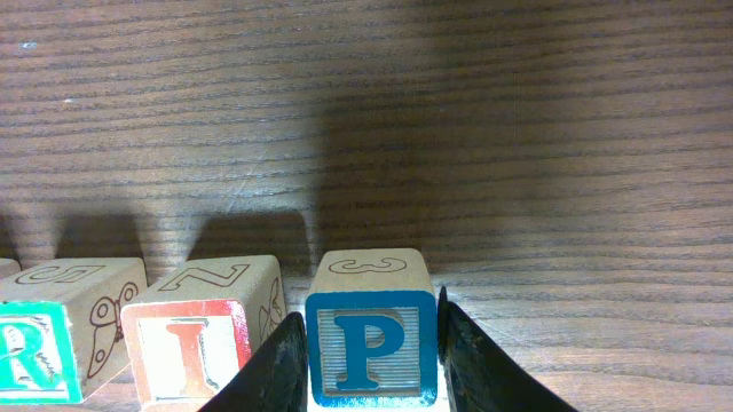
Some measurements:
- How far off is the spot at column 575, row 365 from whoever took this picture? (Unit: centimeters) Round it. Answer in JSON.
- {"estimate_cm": 12}
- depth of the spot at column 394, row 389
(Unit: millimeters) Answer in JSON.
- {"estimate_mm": 84}
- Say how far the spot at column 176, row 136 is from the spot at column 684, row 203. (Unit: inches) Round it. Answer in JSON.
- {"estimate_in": 6}
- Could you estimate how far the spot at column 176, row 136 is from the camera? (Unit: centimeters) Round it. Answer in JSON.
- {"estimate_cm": 11}
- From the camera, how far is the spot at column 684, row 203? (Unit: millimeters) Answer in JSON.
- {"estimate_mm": 105}
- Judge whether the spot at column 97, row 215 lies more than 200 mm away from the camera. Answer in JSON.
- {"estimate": false}
